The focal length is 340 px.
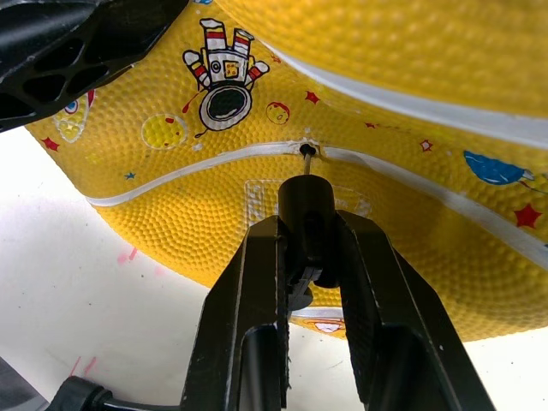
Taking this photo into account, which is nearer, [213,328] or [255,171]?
[213,328]

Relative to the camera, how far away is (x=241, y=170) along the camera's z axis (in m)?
0.12

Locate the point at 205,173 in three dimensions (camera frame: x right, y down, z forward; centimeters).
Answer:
(-2.6, -1.0, 12.5)

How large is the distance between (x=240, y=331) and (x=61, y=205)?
0.24m

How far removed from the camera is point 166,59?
0.319ft

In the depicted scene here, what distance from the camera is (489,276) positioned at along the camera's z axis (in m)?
0.09

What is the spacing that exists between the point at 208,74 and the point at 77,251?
197 mm

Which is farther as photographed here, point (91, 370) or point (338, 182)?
point (91, 370)

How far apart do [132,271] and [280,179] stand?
0.15 m

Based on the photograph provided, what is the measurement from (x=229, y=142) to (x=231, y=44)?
0.112 feet

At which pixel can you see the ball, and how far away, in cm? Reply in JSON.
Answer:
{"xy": [411, 112], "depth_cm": 5.9}

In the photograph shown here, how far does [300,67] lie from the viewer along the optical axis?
0.06 m

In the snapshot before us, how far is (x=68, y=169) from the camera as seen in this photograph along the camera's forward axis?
0.367 ft

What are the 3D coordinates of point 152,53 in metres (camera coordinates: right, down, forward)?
(-0.034, -0.042, 0.095)

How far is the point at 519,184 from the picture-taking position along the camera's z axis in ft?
0.26

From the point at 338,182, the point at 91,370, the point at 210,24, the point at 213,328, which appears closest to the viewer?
the point at 213,328

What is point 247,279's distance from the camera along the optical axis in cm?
6.9

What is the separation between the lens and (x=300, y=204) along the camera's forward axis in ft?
0.31

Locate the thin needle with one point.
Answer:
(306, 162)
